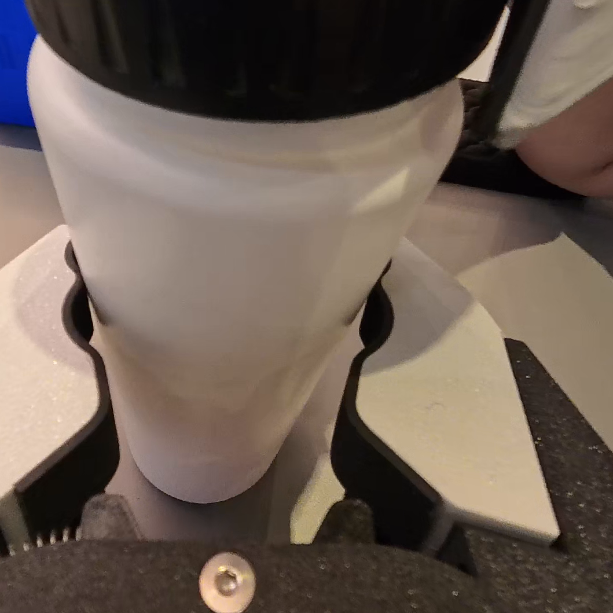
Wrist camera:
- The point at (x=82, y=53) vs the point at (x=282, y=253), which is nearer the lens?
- the point at (x=82, y=53)
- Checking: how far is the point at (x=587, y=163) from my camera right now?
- 32.4 cm
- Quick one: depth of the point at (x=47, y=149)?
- 6.3 cm
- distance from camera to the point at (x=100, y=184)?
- 5.9 cm
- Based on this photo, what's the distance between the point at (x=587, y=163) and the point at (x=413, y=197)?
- 31.1 cm
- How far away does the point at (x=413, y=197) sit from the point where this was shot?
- 6.9 cm
